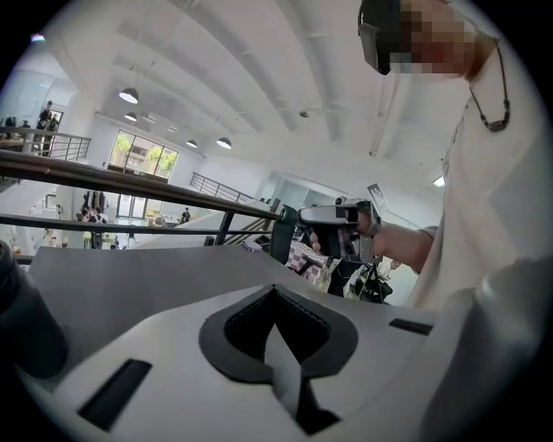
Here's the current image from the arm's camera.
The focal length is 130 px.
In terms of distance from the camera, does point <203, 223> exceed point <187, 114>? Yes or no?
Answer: no
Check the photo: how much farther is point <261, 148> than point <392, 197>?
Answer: 5.7 ft
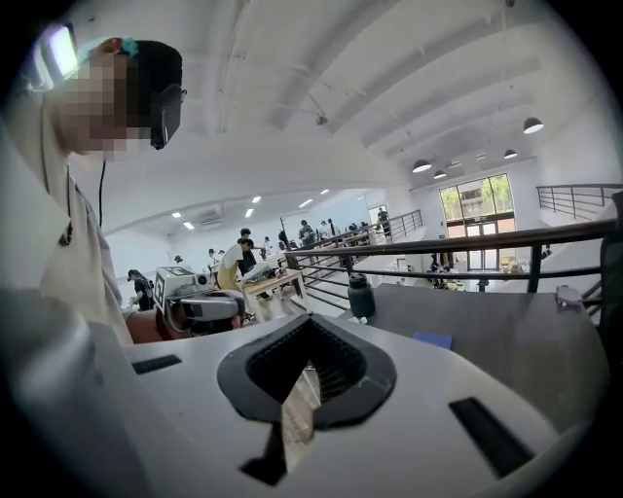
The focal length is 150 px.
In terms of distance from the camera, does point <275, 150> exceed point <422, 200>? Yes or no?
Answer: no
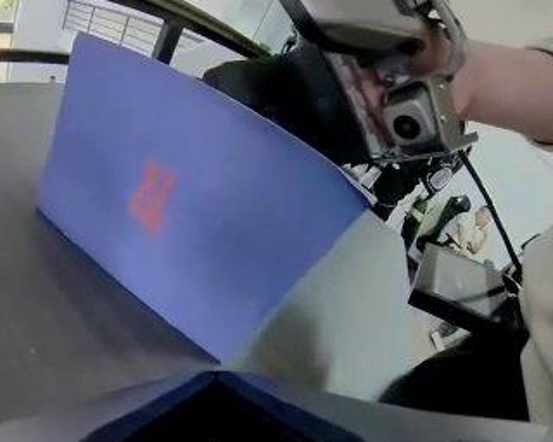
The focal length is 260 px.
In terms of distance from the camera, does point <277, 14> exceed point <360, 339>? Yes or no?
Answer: yes
